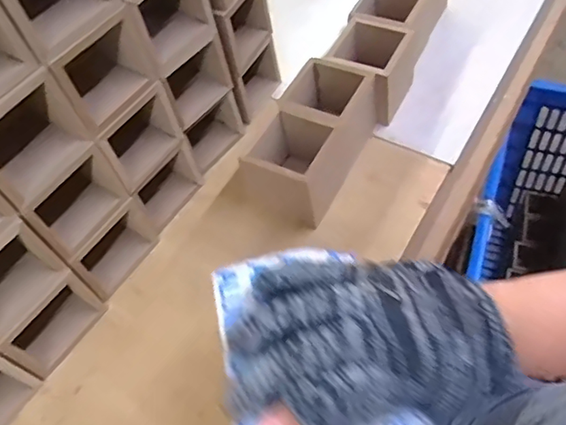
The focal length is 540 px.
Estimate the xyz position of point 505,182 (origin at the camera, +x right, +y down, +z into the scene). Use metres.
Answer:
(0.461, -0.062, 1.079)

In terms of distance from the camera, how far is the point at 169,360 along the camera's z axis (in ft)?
1.273

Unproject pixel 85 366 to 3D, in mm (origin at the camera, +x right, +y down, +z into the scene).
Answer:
(-136, 105, 390)

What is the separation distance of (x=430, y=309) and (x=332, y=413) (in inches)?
2.85

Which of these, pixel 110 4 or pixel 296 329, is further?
pixel 110 4

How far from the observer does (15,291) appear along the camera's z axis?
1.166 ft

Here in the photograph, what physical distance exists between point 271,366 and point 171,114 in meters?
0.212

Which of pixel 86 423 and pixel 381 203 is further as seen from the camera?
pixel 381 203

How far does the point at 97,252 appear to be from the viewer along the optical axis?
0.394 meters

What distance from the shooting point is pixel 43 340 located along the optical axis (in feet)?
1.310

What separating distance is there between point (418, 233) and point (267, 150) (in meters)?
0.146

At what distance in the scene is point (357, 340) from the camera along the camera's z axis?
9.91 inches

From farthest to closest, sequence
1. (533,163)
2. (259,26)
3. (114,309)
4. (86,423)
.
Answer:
(533,163)
(259,26)
(114,309)
(86,423)

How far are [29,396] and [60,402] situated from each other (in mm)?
23

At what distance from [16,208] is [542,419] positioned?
414 mm

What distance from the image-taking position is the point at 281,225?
0.434 metres

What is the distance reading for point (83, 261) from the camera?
1.272 feet

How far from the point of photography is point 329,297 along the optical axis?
0.882ft

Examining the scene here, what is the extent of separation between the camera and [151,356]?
39.1cm

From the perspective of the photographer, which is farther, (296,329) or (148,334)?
(148,334)

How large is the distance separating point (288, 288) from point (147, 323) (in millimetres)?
163

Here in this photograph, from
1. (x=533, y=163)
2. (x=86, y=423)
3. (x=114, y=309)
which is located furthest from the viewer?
(x=533, y=163)

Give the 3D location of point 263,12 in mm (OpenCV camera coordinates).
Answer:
(-16, -172, 449)
